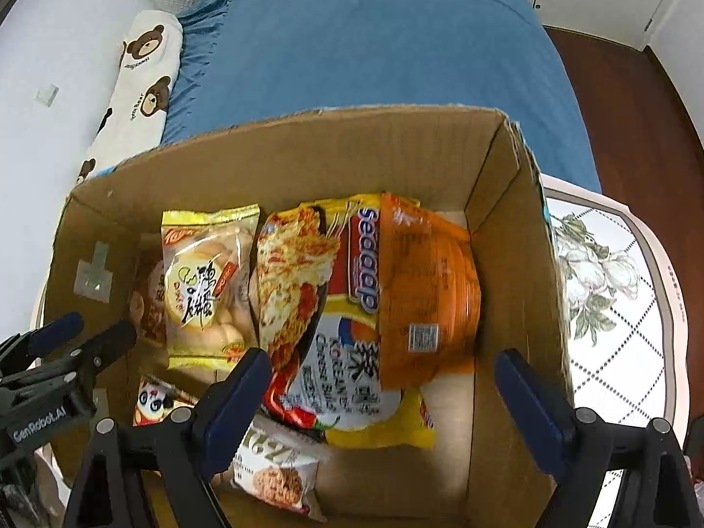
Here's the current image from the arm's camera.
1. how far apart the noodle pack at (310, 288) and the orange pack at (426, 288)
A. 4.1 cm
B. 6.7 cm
B. 6.7 cm
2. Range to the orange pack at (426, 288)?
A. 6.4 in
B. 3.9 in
A. 6.4 in
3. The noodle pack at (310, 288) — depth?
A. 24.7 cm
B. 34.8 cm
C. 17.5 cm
C. 17.5 cm
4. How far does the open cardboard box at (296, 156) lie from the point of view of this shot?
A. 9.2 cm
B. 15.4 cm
B. 15.4 cm
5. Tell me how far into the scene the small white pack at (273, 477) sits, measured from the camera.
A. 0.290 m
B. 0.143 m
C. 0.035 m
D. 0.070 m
B. 0.143 m
